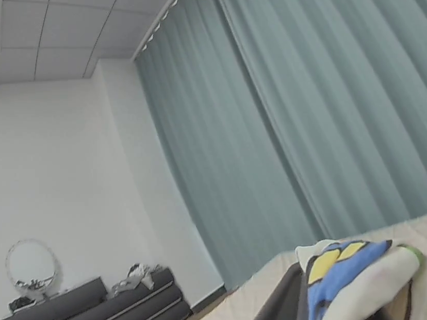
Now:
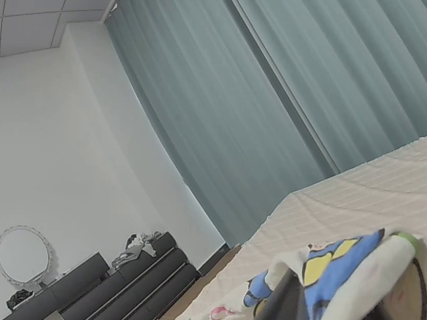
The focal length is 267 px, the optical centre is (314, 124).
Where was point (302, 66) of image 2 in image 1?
[302, 131]
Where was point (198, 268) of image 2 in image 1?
[193, 305]
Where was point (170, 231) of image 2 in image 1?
[170, 267]
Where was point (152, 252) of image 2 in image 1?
[150, 284]
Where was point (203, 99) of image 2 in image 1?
[213, 148]
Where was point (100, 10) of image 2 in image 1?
[130, 49]
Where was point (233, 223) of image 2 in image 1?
[233, 267]
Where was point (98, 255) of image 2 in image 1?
[99, 279]
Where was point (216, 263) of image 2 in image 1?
[211, 302]
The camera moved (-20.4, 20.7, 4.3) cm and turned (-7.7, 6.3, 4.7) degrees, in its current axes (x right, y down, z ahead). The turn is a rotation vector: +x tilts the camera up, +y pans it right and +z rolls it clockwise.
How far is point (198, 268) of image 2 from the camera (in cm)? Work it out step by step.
Same point in image 1: (193, 305)
Lens distortion: too large to triangulate
Estimated depth ≈ 227.4 cm
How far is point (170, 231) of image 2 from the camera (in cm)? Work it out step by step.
Same point in image 1: (170, 267)
Lens distortion: too large to triangulate
Estimated depth ≈ 222.4 cm
